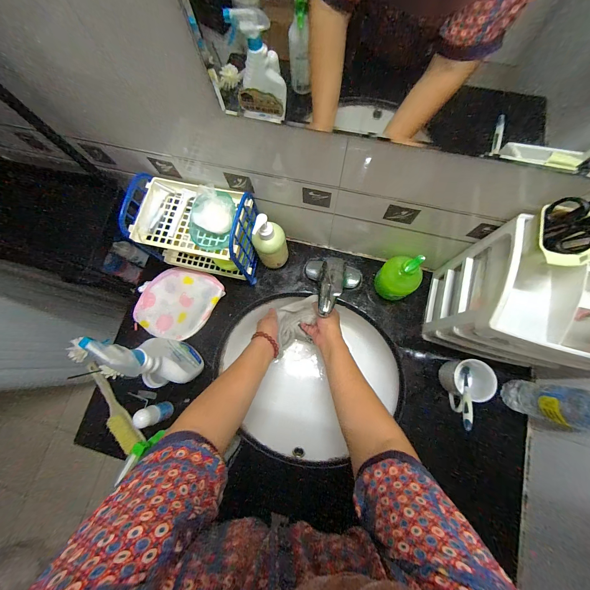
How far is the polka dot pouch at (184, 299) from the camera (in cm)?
63.5
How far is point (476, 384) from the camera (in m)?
0.506
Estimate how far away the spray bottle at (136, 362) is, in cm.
48.3
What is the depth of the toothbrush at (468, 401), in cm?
49.8
